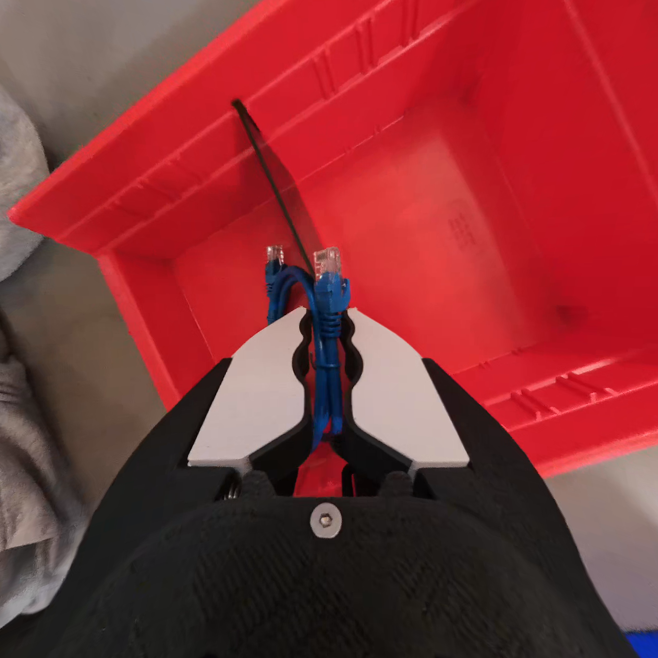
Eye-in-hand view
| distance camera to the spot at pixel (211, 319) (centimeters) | 24 |
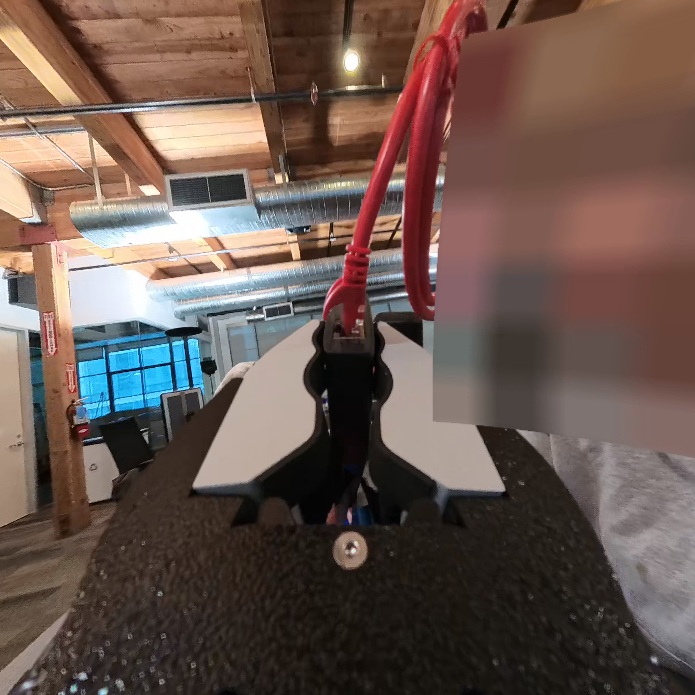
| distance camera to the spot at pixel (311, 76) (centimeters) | 237 |
